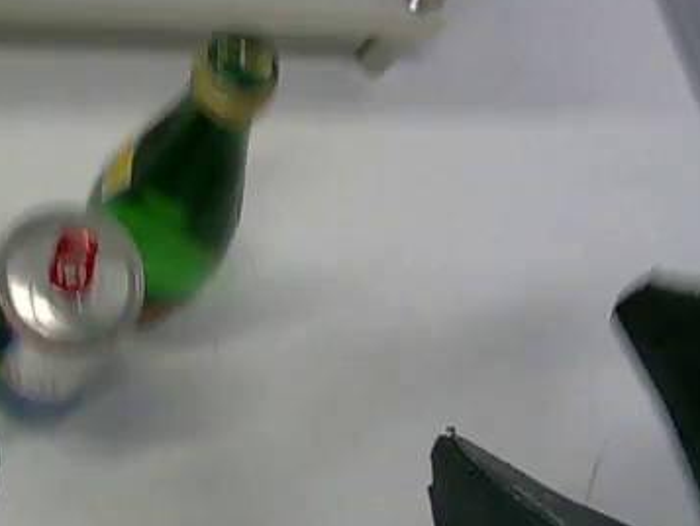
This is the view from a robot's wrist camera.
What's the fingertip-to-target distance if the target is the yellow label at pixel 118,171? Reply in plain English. Straight-line range from the fingertips to the yellow label at pixel 118,171: 0.193 meters.
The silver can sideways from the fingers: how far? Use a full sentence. To be in line with the silver can, the fingertips should slide 0.055 meters left.
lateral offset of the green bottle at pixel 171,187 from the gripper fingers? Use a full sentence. Centering the tool tip on the green bottle at pixel 171,187 calls for a sideways translation of 0.022 meters left.
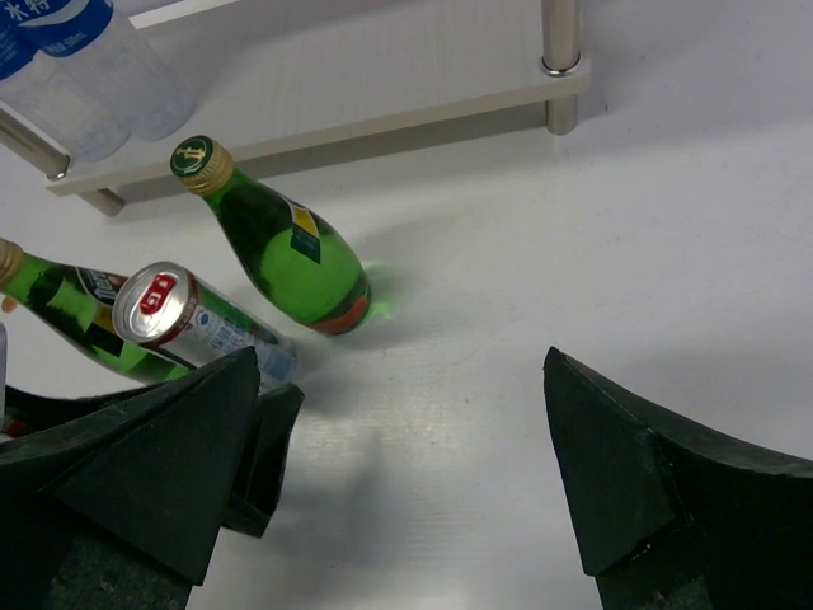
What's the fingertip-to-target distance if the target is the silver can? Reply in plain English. Straight-line range from the fingertips to the silver can: 0.189 meters.
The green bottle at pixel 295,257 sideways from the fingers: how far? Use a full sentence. To be in line with the green bottle at pixel 295,257, the fingertips should slide 0.070 meters left.
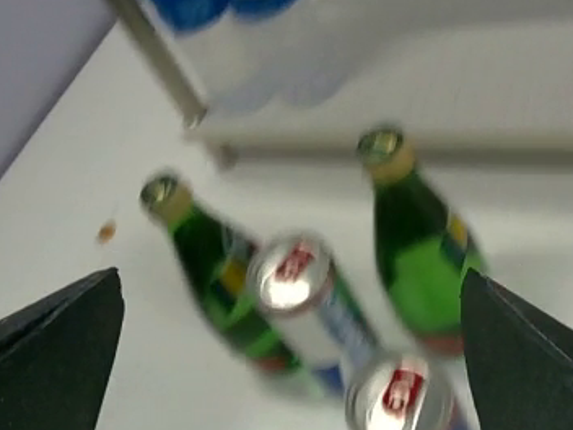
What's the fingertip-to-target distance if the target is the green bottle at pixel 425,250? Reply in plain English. Straight-line range from the fingertips to the green bottle at pixel 425,250: 0.221 meters.
